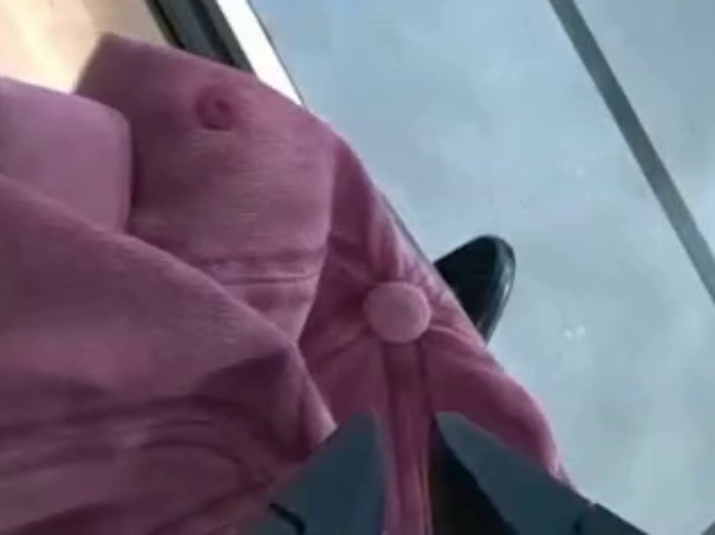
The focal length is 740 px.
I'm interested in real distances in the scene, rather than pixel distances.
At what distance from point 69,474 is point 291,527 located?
62 mm

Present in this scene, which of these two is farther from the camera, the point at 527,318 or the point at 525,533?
the point at 527,318

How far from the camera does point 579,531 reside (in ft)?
0.223

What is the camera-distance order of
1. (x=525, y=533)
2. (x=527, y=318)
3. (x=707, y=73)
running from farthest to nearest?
(x=707, y=73) → (x=527, y=318) → (x=525, y=533)

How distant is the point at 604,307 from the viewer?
1554mm

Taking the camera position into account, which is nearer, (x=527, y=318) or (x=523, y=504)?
(x=523, y=504)

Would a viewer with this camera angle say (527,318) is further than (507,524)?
Yes

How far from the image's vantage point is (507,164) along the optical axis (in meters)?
1.549

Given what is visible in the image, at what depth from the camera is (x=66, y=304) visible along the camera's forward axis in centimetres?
11.8

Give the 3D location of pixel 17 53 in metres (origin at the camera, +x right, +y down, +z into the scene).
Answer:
(-0.132, -0.083, 0.288)

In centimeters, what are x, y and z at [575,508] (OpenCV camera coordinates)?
(2.2, 2.4, 7.3)

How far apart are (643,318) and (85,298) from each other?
1616mm

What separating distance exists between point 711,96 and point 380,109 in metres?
0.978

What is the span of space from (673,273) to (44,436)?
173.1 centimetres

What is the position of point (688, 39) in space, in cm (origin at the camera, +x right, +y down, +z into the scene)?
(84.6, -58.0, 193.2)

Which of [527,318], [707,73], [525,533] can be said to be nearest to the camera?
[525,533]

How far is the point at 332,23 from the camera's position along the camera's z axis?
4.799 ft

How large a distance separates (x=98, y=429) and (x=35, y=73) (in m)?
0.218

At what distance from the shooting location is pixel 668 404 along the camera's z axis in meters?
1.549

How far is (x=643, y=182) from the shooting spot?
1.711 m

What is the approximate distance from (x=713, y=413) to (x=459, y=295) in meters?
1.522

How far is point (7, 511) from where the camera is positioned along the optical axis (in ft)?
0.367

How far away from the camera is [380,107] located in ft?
4.757
